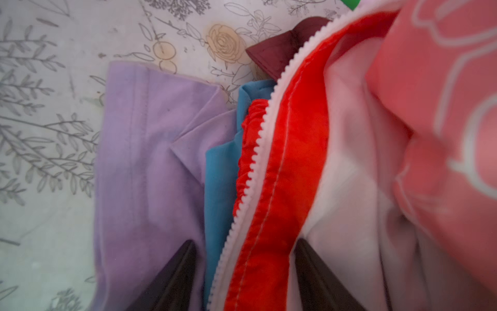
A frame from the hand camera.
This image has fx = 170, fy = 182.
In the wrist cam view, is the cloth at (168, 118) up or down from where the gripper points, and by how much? 5.7 cm up
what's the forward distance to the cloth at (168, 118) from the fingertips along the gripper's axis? 4.0 cm
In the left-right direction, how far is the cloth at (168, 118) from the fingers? 4.5 cm left
